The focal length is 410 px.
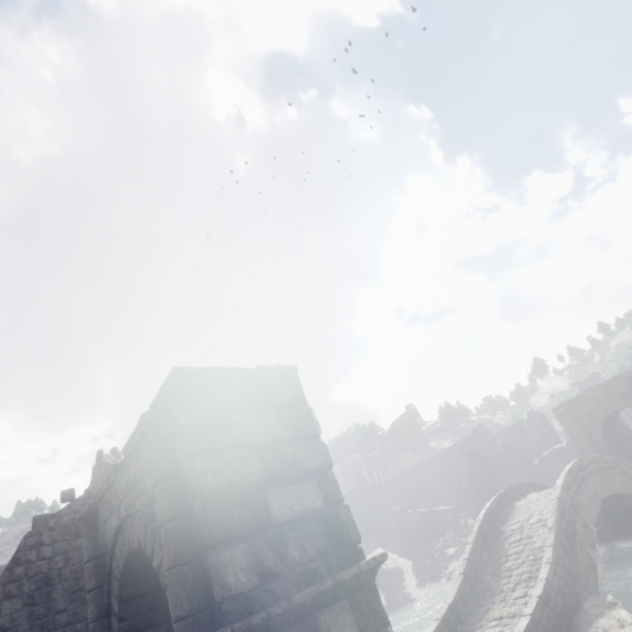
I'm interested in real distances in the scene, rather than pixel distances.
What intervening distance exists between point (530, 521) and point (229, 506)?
14542 millimetres

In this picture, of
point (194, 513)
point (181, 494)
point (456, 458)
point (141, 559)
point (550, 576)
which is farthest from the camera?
point (456, 458)

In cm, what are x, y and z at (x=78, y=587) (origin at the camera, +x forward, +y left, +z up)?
(1311, 772, -895)

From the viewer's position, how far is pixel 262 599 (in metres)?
5.43

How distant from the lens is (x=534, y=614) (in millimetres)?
10471

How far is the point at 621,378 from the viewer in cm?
2719

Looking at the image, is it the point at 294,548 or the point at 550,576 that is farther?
the point at 550,576

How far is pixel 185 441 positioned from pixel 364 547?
46.2m

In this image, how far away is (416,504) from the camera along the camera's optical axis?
51993mm

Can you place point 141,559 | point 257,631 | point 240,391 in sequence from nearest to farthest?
point 257,631
point 240,391
point 141,559

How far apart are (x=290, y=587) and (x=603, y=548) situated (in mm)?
20133

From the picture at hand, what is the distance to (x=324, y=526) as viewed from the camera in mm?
6600

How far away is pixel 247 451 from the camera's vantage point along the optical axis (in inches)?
259

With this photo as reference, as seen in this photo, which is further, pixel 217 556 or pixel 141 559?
pixel 141 559

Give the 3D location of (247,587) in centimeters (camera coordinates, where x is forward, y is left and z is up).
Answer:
(537, 93, -370)

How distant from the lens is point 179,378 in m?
6.75

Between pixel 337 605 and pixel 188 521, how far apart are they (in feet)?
8.35

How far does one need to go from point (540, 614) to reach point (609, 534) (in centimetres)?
1136

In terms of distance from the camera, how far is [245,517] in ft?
19.4

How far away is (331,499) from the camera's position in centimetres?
698

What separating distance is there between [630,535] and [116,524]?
21716mm

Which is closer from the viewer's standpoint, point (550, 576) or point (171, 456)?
point (171, 456)

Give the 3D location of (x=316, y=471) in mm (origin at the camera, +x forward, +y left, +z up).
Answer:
(7157, 3, -2825)
